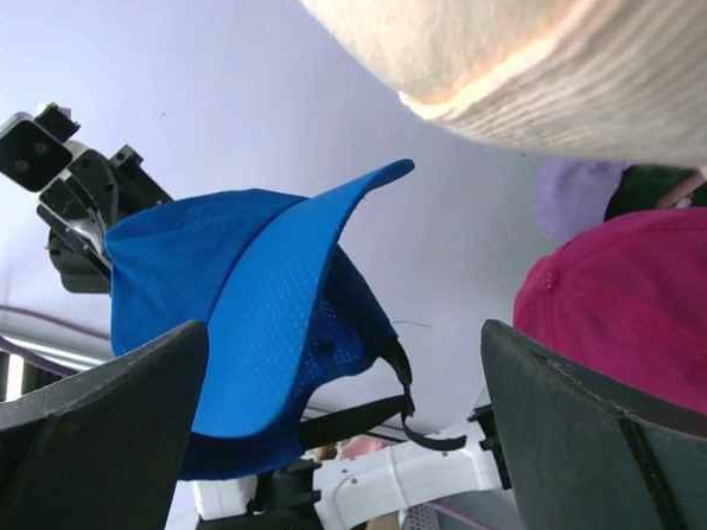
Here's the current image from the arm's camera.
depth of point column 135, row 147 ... 68.4 centimetres
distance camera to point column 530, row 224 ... 74.5 centimetres
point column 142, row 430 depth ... 10.1 centimetres
